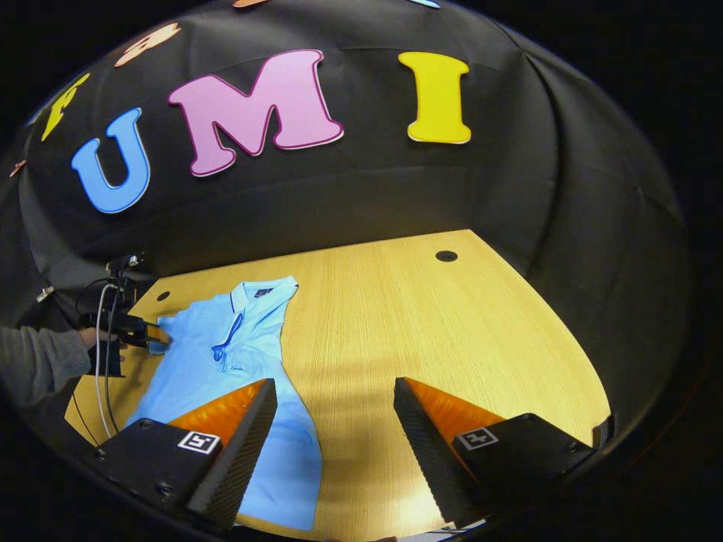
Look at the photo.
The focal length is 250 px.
(1) Where along the depth axis is the spot at (253, 257), counting from the camera? (in centimeters)
Solution: Its depth is about 66.0 centimeters.
(2) Where along the depth axis is the spot at (228, 223), counting from the camera? (in centimeters)
Solution: Its depth is about 56.6 centimeters.
(3) Where along the depth axis is the spot at (239, 261), counting from the camera? (in centimeters)
Solution: Its depth is about 66.4 centimeters.
(4) Where along the depth axis is the spot at (350, 234), counting from the camera? (in centimeters)
Solution: Its depth is about 65.4 centimeters.
(5) Where along the depth axis is the spot at (343, 208), counting from the camera? (in centimeters)
Solution: Its depth is about 59.6 centimeters.
(6) Where along the depth axis is the spot at (280, 126), counting from the camera? (in centimeters)
Solution: Its depth is about 41.8 centimeters.
(7) Tell me how far into the scene the spot at (468, 439) sits, measured from the camera. (in centimeters)
Solution: Estimated at 6.4 centimeters.
(8) How far from the spot at (228, 223) is the spot at (280, 126)? (in centimeters)
Solution: Best guess: 32.1 centimeters.
